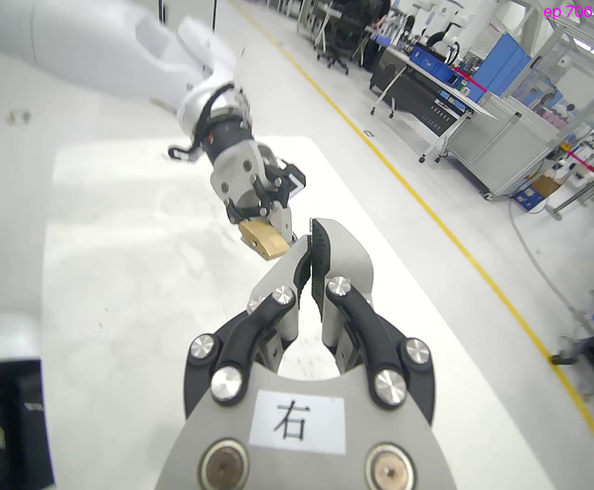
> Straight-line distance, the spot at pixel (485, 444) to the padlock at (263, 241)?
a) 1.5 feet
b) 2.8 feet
a) 1.5 feet
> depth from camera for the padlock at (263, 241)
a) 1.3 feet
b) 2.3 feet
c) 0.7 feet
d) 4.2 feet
c) 0.7 feet
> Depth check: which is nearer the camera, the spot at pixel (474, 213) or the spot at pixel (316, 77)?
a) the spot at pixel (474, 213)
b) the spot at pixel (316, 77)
a) the spot at pixel (474, 213)
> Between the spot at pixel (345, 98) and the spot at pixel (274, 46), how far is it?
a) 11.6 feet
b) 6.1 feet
b) 6.1 feet
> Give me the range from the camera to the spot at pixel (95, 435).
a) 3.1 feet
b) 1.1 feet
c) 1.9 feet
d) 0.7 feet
d) 0.7 feet
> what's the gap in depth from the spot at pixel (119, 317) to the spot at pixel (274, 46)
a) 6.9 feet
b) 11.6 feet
b) 11.6 feet
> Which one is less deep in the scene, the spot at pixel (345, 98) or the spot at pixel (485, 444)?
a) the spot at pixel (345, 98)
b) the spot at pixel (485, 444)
b) the spot at pixel (485, 444)
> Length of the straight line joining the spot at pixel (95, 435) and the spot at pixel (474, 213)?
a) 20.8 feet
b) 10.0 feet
b) 10.0 feet
